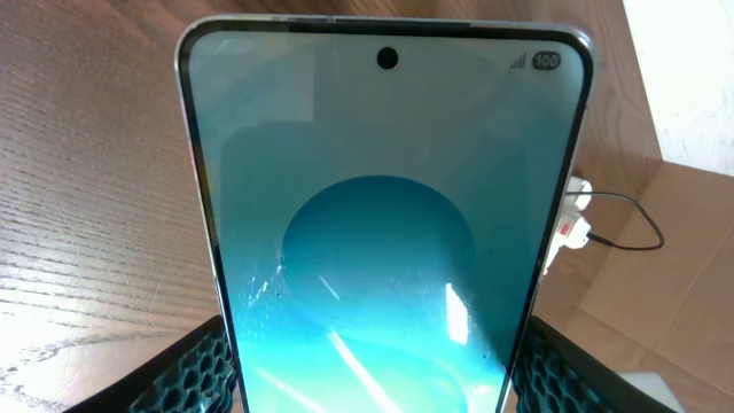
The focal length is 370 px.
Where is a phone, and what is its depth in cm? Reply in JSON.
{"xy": [383, 130], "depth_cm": 6.0}
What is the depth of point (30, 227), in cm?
19.9
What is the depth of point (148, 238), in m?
0.239
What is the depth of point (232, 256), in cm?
7.3
